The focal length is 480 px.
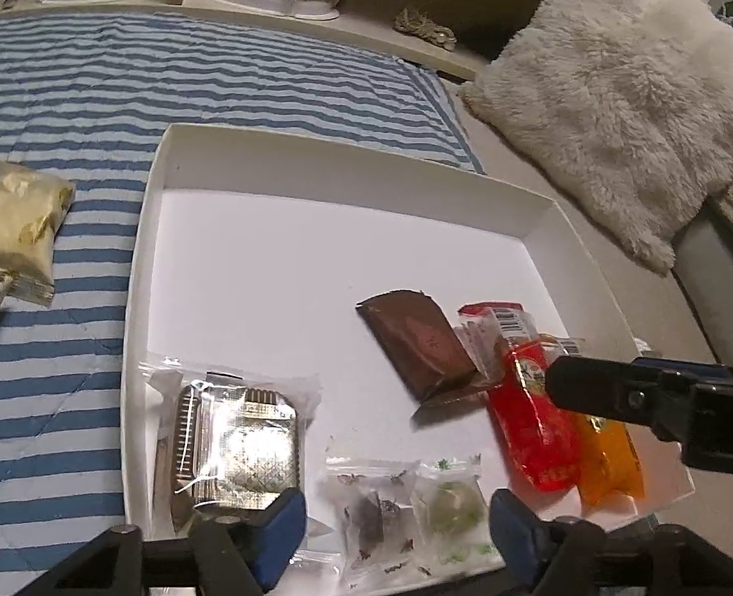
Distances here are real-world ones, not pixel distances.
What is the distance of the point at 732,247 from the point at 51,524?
2.446 feet

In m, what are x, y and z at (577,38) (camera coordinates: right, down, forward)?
(0.247, -0.336, 0.488)

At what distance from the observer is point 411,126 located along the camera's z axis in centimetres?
46.1

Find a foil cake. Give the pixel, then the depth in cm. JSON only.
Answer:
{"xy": [234, 443], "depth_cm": 17.7}

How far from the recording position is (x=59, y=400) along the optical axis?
0.190 meters

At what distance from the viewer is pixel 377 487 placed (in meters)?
0.202

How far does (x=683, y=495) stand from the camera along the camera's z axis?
0.772 ft

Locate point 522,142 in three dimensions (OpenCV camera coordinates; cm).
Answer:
(19.3, -20.6, 56.7)

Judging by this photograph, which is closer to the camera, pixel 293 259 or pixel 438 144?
pixel 293 259

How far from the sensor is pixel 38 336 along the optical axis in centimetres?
20.4

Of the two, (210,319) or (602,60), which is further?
(602,60)

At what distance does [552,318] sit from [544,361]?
102mm

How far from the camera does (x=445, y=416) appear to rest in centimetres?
26.5

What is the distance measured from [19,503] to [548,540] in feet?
0.668

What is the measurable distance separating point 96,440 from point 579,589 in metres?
0.203

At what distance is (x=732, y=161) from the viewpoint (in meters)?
0.473

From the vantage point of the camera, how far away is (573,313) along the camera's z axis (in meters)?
0.364
